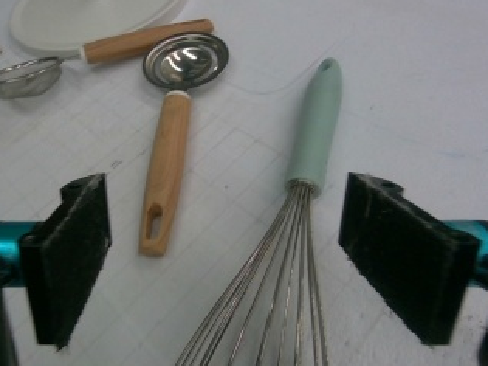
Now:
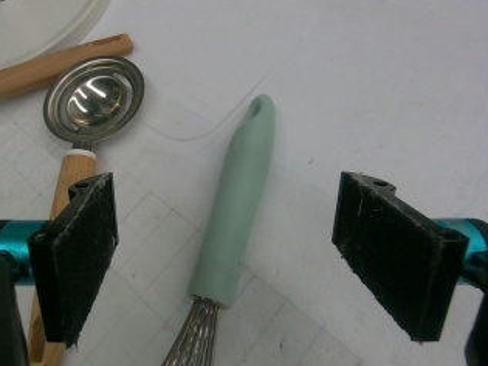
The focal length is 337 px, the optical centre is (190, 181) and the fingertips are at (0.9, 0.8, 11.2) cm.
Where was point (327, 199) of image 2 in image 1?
[388, 133]
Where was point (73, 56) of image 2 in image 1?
[166, 31]
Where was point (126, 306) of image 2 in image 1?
[221, 208]
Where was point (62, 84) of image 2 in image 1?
[158, 50]
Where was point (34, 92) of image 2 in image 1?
[128, 59]
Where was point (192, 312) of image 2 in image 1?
[285, 204]
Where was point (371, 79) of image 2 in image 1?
[418, 53]
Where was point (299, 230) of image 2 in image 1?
[366, 154]
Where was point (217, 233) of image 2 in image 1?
[305, 142]
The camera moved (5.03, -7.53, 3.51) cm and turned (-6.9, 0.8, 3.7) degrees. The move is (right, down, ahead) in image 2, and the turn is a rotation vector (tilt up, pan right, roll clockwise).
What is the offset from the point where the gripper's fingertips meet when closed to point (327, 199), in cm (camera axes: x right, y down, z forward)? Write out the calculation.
Match in image 1: (388, 133)
Lens distortion: small
Without the rotation = (388, 133) rotated by (6.9, -0.8, -3.7) degrees = (382, 78)
Disparity in y = 78 − 199 = -121 px
Pixels from centre = 78 − 181 = -103 px
Depth = (focal length × move down − pixels from centre × move ahead) / disparity = (337 × (-7.53) − (-103) × 3.51) / (-121) = (-2537.61 − (-361.53)) / (-121) = -2176.08 / (-121) = 18.0 cm
Right of the camera = (x − centre x) × depth / focal length = (327 − 190) × 18.0 / 337 = 7.3 cm
Down from the camera = (y − centre y) × depth / focal length = (199 − 181) × 18.0 / 337 = 1.0 cm
Offset = (right, down, depth) − fingertips = (7.3, 1.0, 18.0) − (0.9, 0.8, 11.2) = (6.4, 0.2, 6.8) cm
Would the fingertips close on that exact spot? no
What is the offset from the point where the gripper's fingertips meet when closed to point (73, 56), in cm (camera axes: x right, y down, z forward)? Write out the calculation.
Match in image 1: (166, 31)
Lens distortion: small
Without the rotation = (166, 31) rotated by (6.9, -0.8, -3.7) degrees = (148, -19)
Disparity in x = 148 − 73 = 75 px
Pixels from centre = 148 − 190 = -42 px
Depth = (focal length × move right − pixels from centre × move ahead) / disparity = (337 × 5.03 − (-42) × 3.51) / 75 = (1695.11 − (-147.42)) / 75 = 1842.53 / 75 = 24.6 cm
Right of the camera = (x − centre x) × depth / focal length = (73 − 190) × 24.6 / 337 = -8.5 cm
Down from the camera = (y − centre y) × depth / focal length = (56 − 181) × 24.6 / 337 = -9.1 cm
Offset = (right, down, depth) − fingertips = (-8.5, -9.1, 24.6) − (0.9, 0.8, 11.2) = (-9.4, -9.9, 13.4) cm
Would the fingertips close on that exact spot? no
